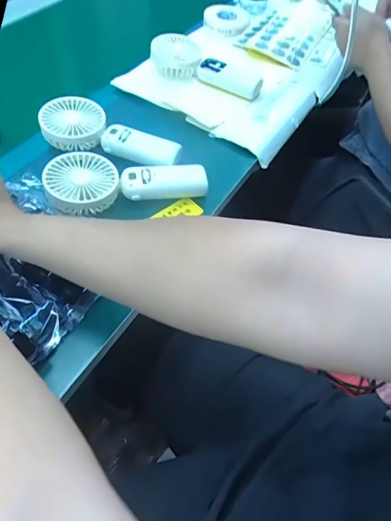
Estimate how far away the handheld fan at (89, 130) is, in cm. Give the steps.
Edges: (38, 120), (181, 145)
Real span ~ 20.8 cm
Span in the image = sqrt((181 - 38)**2 + (145 - 120)**2) = 145 px
Focal length ~ 390 px
Depth = focal length * real span / span in the image = 390 * 20.8 / 145 = 55.9 cm
